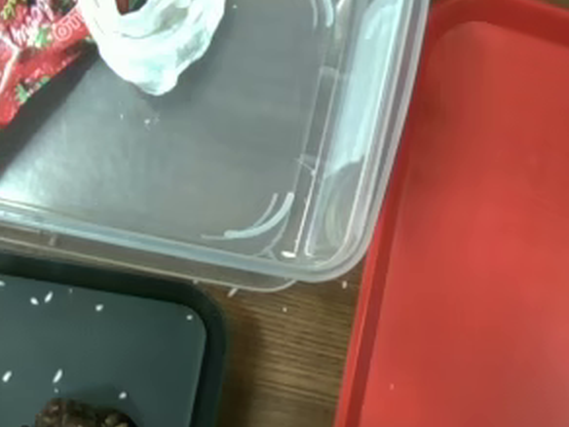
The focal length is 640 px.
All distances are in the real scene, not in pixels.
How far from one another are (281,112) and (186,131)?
0.154ft

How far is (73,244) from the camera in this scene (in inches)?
11.60

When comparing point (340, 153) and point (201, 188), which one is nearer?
point (340, 153)

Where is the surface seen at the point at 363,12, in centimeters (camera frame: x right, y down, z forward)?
(4.1, -10.2, 32.3)

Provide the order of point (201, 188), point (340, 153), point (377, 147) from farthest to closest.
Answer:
point (201, 188)
point (340, 153)
point (377, 147)

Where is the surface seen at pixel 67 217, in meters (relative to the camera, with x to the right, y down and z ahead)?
(-0.096, 0.002, 0.302)

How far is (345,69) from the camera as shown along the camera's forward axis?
0.32 m

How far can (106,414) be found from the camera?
28.8 centimetres

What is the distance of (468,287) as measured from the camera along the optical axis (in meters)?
0.32

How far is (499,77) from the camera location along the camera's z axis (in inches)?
13.26

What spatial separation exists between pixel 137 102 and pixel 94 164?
0.04 metres

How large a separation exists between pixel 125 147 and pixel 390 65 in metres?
0.14

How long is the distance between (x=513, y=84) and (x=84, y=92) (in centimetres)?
21.9

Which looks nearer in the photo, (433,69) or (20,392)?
(20,392)

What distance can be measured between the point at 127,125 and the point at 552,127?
0.730ft

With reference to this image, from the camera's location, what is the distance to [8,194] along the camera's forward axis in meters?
0.30

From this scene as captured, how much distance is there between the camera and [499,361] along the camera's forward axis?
0.32 meters

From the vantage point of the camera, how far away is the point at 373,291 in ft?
1.02

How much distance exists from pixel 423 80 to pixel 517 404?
17.7 cm

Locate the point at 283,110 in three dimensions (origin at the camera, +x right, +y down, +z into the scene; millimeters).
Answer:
(1, -51, 320)

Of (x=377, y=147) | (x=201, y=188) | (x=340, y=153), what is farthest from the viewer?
(x=201, y=188)

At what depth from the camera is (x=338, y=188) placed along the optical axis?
0.873ft

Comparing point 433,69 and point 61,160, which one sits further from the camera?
point 433,69
